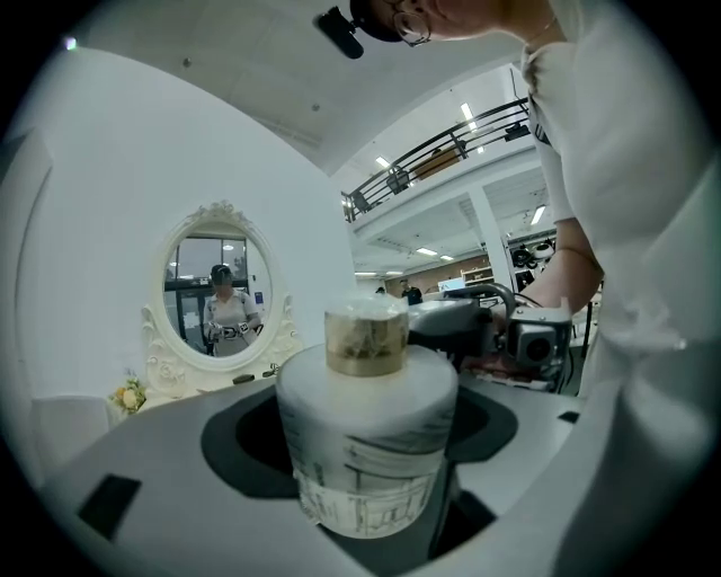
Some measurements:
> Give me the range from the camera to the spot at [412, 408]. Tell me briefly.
Its depth is about 5.6 cm.
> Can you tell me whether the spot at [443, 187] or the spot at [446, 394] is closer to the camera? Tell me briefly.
It's the spot at [446, 394].
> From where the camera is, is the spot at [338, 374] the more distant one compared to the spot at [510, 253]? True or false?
False.
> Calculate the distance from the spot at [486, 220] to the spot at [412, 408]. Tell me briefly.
That's roughly 281.5 cm.
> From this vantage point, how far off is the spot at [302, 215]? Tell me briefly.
It's 94.5 cm away.
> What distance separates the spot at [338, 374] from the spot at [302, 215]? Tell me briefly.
Just about 104.9 cm.
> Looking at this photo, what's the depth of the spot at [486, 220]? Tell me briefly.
The camera is 200.9 cm from the spot at [486, 220].
